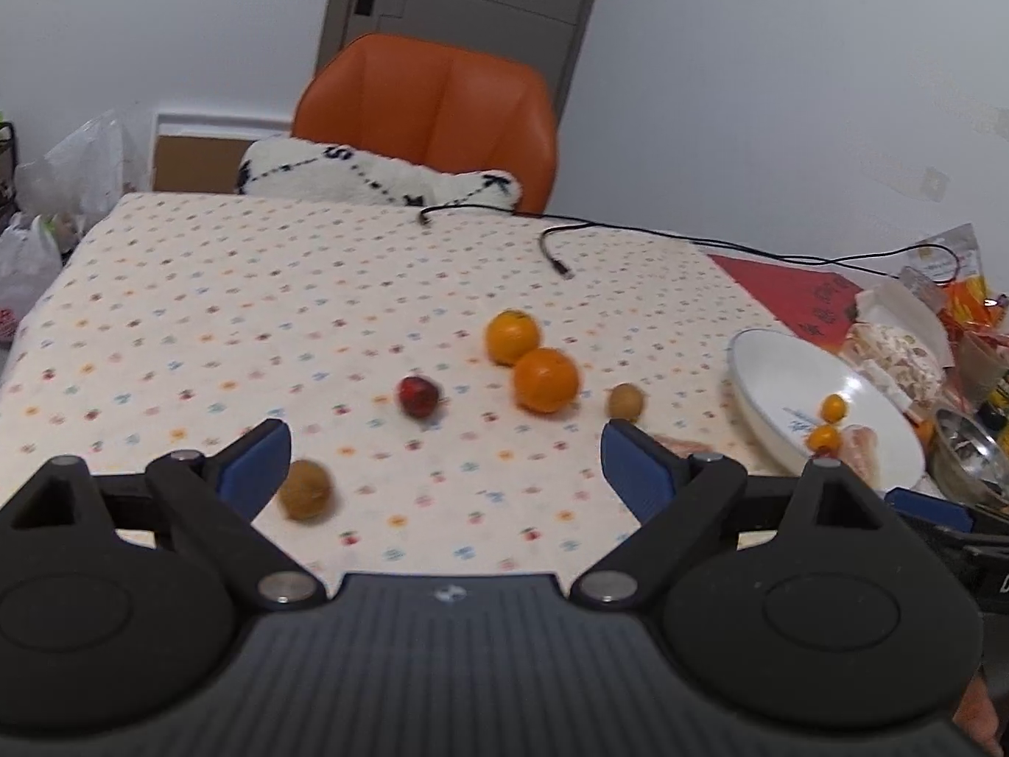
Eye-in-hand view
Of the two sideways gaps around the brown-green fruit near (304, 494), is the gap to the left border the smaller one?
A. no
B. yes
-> B
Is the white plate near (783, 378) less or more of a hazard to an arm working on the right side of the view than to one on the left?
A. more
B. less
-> A
